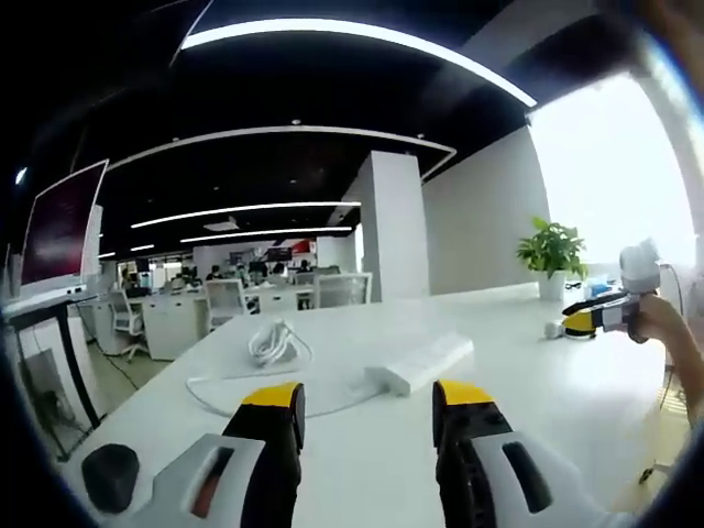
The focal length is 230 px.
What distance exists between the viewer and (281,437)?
61 millimetres

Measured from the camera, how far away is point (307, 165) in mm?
3337

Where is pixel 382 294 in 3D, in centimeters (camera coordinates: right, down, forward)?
(24.9, 20.3, 297.7)

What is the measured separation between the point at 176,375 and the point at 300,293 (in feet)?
7.966

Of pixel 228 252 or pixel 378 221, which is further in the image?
pixel 228 252

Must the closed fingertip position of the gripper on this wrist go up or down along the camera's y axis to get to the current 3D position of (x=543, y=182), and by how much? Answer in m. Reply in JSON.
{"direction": "up", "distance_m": 1.101}

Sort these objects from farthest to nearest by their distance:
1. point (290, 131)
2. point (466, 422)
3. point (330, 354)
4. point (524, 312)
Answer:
point (290, 131) → point (524, 312) → point (330, 354) → point (466, 422)

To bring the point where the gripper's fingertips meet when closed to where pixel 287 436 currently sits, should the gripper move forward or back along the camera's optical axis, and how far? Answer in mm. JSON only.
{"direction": "back", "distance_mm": 61}

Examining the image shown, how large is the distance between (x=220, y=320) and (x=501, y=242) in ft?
11.276

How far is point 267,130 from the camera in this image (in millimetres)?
2183

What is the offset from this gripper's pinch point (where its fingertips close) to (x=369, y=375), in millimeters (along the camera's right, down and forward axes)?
(12, 103, 221)

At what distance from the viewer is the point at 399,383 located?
0.296 meters

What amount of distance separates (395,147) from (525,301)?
115.26 inches

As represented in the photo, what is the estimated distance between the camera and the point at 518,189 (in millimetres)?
2182

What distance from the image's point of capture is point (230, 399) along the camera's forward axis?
0.268 m

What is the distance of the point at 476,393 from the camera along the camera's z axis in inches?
3.49

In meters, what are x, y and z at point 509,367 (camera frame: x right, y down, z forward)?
(0.245, 0.149, 0.312)

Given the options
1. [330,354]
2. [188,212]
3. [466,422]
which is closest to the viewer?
[466,422]

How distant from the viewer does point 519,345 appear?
0.392 meters

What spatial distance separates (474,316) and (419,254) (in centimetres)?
246.3

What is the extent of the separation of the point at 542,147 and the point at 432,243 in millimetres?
2661

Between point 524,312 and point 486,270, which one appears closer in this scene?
point 524,312

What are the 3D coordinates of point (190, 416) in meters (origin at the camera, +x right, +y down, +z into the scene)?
(-0.229, 0.183, 0.204)

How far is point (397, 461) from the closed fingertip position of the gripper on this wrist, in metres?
0.129

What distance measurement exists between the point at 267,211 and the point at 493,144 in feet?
15.104

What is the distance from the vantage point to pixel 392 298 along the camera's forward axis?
9.879 feet
